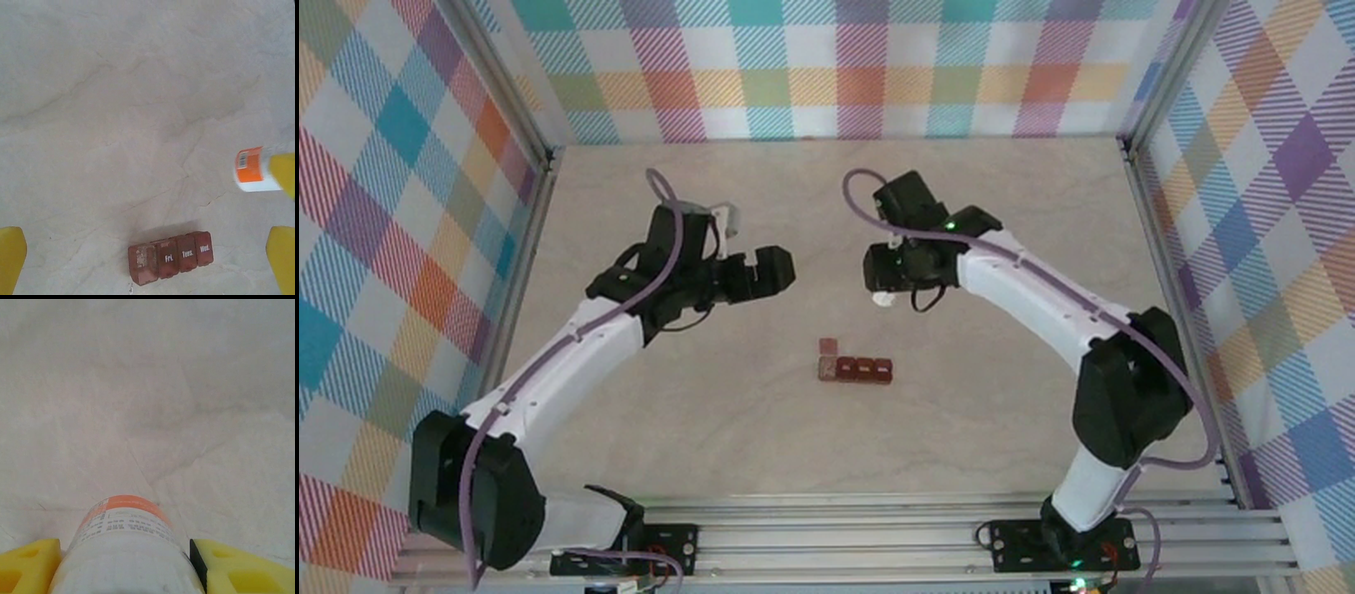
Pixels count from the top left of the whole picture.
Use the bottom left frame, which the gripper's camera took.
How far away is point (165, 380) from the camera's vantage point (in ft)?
0.757

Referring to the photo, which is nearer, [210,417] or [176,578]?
[176,578]

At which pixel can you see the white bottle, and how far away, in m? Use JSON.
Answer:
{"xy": [123, 526], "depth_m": 0.088}

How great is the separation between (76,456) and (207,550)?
172mm

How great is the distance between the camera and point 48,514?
9.32 inches

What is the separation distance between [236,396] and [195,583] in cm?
18.2

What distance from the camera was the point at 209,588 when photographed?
72 millimetres

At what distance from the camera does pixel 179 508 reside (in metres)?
0.229

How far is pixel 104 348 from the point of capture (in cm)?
23.5

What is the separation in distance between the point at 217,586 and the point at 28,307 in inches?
10.28

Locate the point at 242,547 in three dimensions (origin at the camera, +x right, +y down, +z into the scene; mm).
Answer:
(72, 77, 225)

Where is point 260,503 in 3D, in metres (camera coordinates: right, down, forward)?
(0.085, 0.043, 0.224)

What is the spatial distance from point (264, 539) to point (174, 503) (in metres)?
0.072

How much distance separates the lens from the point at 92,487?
234 mm

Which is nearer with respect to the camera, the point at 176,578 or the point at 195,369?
the point at 176,578

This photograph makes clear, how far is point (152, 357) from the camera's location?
0.760ft

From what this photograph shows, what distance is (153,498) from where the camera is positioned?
0.755 ft

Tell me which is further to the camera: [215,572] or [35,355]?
[35,355]
